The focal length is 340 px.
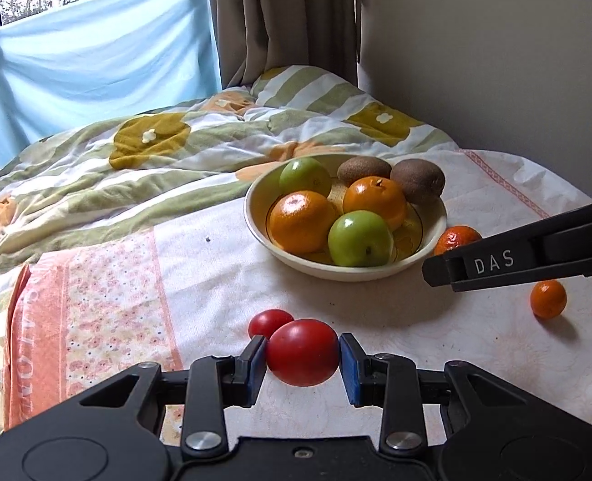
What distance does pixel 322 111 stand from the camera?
1082 millimetres

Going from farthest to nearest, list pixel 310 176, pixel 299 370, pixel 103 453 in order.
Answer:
pixel 310 176 > pixel 299 370 > pixel 103 453

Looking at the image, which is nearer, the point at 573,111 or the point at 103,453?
the point at 103,453

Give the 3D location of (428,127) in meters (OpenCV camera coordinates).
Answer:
(0.364, -0.319, 0.855)

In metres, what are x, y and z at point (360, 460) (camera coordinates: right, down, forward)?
(0.012, 0.042, 0.054)

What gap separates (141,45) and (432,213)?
4.673 feet

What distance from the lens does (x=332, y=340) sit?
13.5 centimetres

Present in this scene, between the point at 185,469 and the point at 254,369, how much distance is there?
0.204 feet

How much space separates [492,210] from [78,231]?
81.0cm

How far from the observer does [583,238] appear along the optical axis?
0.073 meters

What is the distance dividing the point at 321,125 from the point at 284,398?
0.802 m

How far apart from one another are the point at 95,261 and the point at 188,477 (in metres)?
0.344

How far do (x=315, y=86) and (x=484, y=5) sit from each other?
64.8cm

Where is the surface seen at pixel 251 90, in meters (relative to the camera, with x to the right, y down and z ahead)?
(-0.177, -0.595, 1.248)

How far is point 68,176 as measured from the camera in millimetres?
826

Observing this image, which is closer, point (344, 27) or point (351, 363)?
point (351, 363)

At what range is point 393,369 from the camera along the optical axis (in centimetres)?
9.3

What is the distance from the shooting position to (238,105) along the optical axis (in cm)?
112.1

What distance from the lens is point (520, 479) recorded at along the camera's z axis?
39 mm

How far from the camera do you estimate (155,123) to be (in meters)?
0.918

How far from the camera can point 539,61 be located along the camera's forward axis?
653mm

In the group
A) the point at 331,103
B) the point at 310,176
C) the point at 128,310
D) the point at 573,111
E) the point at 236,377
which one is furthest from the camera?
the point at 331,103

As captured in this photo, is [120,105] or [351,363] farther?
[120,105]
